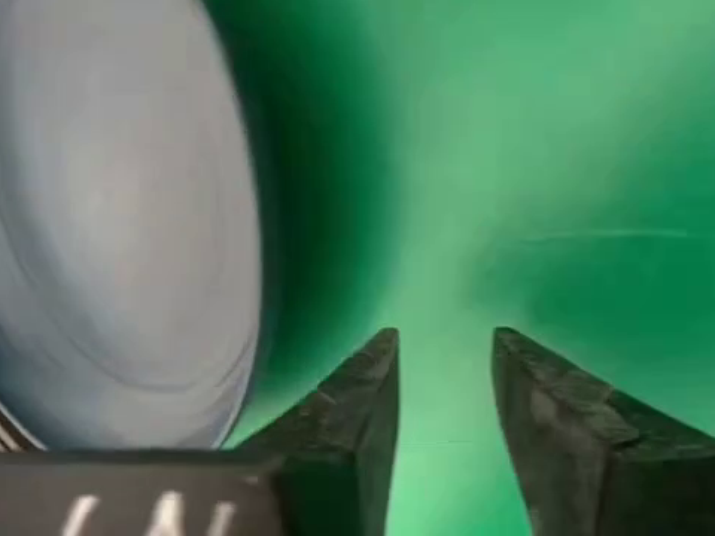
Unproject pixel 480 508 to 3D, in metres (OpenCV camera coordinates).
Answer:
(0.035, 0.068, 0.132)

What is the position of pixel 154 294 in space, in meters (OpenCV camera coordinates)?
(-0.077, 0.010, 0.192)

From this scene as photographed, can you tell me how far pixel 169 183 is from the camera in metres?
0.168

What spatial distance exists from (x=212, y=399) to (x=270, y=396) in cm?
2.6

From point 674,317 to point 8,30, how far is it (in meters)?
0.239

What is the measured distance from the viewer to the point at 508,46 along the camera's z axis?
0.103 m

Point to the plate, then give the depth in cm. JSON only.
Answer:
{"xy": [88, 224], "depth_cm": 20.2}

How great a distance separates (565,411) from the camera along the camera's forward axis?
0.214ft

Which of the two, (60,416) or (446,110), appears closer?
(446,110)

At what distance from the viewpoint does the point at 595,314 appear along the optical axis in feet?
0.344

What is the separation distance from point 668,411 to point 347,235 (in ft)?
0.296

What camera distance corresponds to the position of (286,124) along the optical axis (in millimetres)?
140

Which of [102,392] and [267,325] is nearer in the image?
[267,325]

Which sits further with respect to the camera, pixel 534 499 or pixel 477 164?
pixel 477 164

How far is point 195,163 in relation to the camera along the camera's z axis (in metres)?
0.159

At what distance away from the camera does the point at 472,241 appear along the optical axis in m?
0.117

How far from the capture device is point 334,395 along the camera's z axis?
0.074 metres

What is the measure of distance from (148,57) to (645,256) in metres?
0.156
